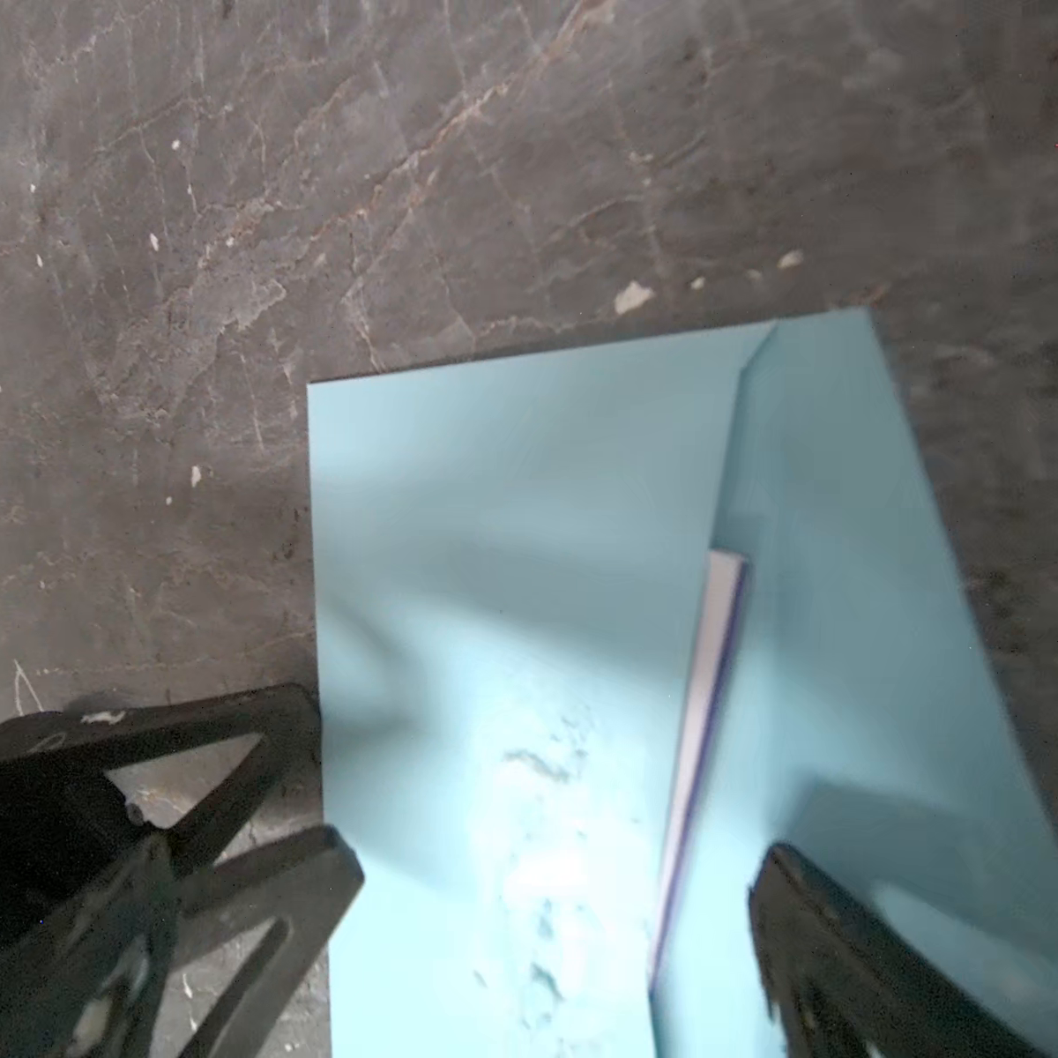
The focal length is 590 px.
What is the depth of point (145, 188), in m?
0.184
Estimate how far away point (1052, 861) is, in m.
0.087
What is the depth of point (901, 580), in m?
0.093
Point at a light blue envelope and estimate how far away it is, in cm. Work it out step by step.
Pixel: (530, 494)
Edges: (323, 709), (992, 683)
Size in the image = sqrt((992 - 323)**2 + (709 - 683)**2) = 670 px
Physical size ~ 14.0 cm
Depth = focal length * physical size / size in the image = 590 * 14.0 / 670 = 12.3 cm
